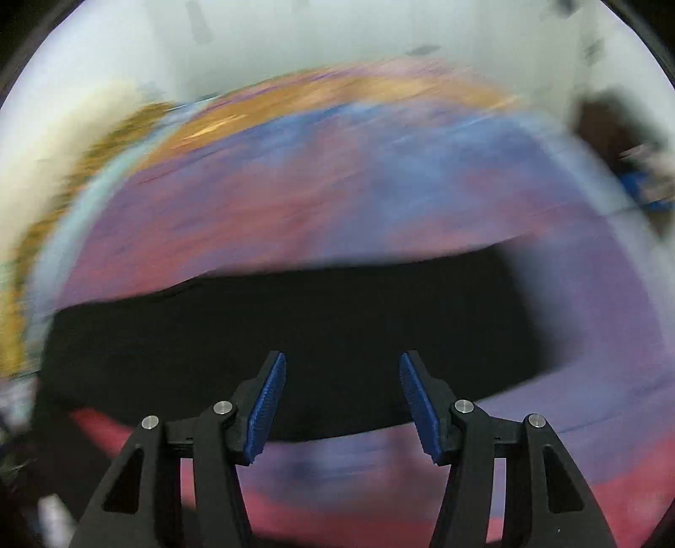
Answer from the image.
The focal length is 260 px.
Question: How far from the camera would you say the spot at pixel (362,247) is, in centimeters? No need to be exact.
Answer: 26

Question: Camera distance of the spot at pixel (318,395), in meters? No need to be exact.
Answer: 0.19

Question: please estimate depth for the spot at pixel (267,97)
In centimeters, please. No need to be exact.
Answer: 73

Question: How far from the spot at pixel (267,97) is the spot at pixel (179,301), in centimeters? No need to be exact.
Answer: 85

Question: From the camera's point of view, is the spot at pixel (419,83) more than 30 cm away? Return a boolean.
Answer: true

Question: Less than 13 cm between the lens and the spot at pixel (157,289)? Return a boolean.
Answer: false

